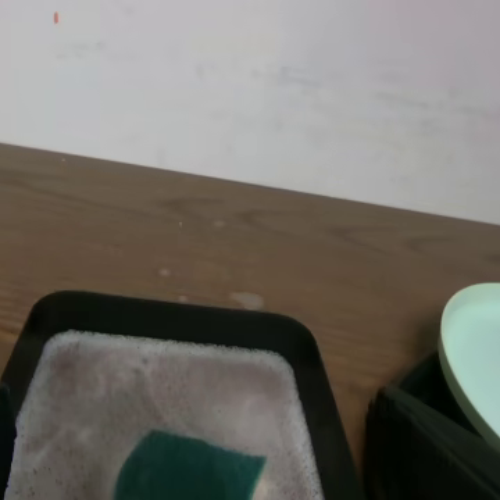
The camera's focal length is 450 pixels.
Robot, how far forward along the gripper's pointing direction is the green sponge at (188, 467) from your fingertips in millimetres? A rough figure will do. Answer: Roughly 82 millimeters.
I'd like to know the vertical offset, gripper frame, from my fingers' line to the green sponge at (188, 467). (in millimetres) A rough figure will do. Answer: Down: 122 millimeters.
